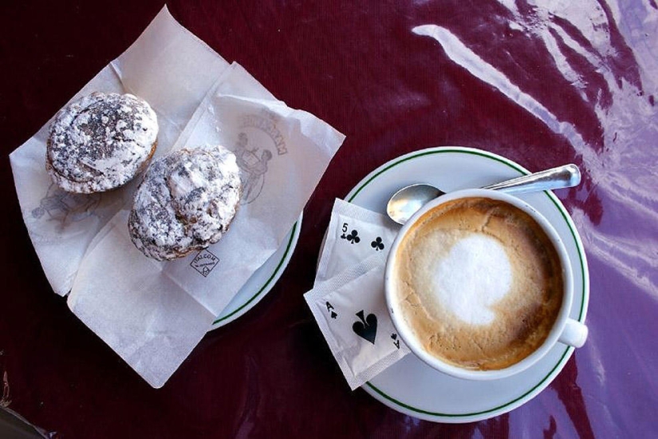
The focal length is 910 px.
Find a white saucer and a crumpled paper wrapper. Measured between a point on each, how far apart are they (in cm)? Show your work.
White saucer: pixel (412, 372), depth ≈ 50.3 cm
Crumpled paper wrapper: pixel (99, 221), depth ≈ 53.1 cm
Gap across the image ≈ 19.9 cm
Depth gap = 53.1 - 50.3 = 2.8 cm
Total distance = sqrt(gap across the image^2 + depth gap^2) = sqrt(19.9^2 + 2.8^2) = 20.1 cm
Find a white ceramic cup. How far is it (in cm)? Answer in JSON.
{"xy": [558, 328], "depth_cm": 45.1}
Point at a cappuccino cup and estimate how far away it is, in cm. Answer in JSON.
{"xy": [480, 285], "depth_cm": 45.7}
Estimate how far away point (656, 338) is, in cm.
53.4
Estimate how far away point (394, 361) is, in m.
0.49
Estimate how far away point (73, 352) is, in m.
0.55
